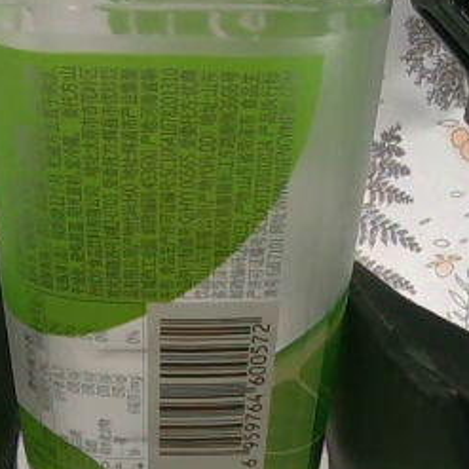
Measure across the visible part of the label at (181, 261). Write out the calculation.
Actual span: about 3.8 cm
Endpoints: (2, 274), (283, 255)
Apparent span = sqrt((283 - 2)^2 + (274 - 255)^2) = 282 px
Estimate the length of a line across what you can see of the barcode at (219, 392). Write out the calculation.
Actual span: about 1.6 cm
Endpoints: (152, 392), (268, 392)
Apparent span = 268 - 152 = 116 px
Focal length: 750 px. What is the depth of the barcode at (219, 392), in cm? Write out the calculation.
Distance = focal length * actual span / apparent span = 750 * 1.6 / 116 = 10.3 cm
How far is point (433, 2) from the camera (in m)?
0.198
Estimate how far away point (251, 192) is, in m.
0.089
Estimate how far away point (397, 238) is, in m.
0.315
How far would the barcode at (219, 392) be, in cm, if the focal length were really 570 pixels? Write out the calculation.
Distance = focal length * actual span / apparent span = 570 * 1.6 / 116 = 7.9 cm
